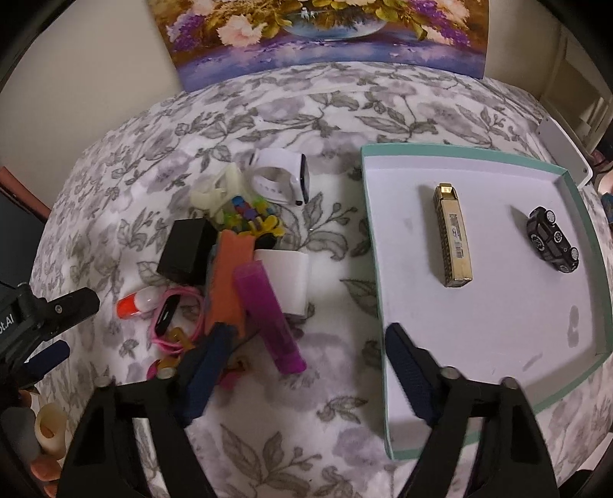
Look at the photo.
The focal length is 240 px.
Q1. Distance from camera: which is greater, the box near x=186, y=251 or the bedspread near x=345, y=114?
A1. the bedspread

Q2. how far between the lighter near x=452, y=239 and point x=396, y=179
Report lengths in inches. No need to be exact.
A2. ~3in

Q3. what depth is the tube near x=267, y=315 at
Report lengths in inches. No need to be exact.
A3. ~5in

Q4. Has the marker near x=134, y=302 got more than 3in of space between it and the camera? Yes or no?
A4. yes

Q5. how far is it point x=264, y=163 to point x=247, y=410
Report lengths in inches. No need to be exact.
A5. ~7in

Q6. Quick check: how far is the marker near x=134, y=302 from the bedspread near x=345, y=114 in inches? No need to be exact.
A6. ~11in

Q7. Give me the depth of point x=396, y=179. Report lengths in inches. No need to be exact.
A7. ~7in

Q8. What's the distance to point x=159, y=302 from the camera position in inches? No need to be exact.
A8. ~6in

